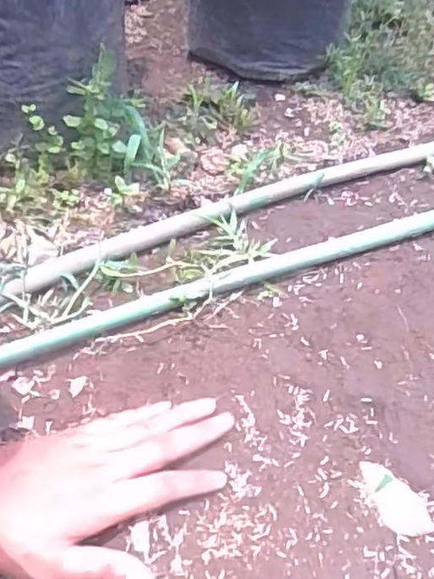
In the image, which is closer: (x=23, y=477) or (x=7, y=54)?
(x=23, y=477)

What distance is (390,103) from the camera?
69.3 cm

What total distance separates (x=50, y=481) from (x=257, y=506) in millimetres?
146

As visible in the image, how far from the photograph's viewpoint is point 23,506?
14.53 inches

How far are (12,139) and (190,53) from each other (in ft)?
0.903

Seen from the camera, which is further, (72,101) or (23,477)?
(72,101)

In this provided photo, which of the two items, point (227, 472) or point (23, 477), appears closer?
point (23, 477)

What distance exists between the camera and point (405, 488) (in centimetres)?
44.0

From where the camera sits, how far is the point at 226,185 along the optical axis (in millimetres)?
602

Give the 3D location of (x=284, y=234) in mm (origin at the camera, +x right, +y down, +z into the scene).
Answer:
(63, -51, 573)

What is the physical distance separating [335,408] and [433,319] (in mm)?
123

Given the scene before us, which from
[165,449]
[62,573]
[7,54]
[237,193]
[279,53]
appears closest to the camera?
[62,573]

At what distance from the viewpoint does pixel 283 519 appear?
0.423m

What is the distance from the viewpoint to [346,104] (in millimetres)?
699

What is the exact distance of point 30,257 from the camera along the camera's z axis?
0.522m

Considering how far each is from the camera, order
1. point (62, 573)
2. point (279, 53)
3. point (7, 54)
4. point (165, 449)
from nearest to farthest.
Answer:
point (62, 573) → point (165, 449) → point (7, 54) → point (279, 53)

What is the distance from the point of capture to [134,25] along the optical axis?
0.809 metres

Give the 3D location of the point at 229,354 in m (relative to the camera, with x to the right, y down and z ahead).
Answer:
(0.010, 0.054, 0.497)

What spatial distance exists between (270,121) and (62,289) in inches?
11.95

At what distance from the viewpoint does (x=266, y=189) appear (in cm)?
58.8

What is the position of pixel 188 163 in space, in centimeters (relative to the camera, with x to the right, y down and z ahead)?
(-2.8, -12.4, 60.6)

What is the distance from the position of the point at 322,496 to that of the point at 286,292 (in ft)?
0.583

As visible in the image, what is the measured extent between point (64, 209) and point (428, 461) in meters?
0.377
